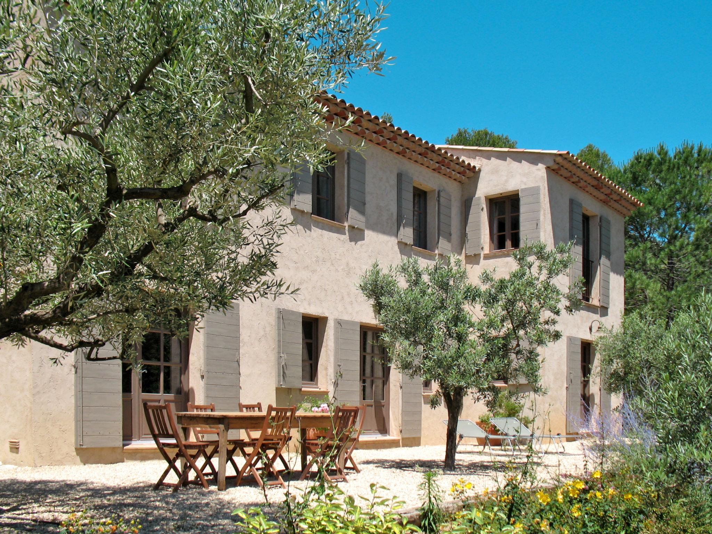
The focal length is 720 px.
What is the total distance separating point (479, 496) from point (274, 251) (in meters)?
2.48

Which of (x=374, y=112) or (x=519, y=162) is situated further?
(x=519, y=162)

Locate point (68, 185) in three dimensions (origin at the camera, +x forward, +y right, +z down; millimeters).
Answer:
(4188, -1671, -476)

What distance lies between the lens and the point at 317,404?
9.56 meters

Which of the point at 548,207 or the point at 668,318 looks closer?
the point at 548,207

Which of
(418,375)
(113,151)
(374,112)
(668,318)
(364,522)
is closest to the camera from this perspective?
(364,522)

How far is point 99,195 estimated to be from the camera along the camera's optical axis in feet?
14.2

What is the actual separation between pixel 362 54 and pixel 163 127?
142 cm

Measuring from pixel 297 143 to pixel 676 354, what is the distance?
11.3 ft

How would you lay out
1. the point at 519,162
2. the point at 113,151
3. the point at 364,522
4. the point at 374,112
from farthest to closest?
the point at 519,162, the point at 374,112, the point at 113,151, the point at 364,522

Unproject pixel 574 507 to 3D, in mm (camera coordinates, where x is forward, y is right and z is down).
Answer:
(4488, 1362, 1498)

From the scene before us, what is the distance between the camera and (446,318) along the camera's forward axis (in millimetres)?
8766

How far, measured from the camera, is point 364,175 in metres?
11.7

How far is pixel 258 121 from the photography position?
164 inches

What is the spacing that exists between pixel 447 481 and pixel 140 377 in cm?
387

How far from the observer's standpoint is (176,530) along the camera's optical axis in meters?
4.93

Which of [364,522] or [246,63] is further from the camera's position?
[246,63]

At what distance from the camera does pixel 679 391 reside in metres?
5.28

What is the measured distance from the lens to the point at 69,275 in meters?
3.79

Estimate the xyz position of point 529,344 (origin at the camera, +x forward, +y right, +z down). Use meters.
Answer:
(9.28, 2.23, 1.00)

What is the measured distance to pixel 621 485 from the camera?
17.3ft

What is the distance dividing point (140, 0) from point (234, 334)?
5.90 metres

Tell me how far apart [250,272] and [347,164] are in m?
6.75
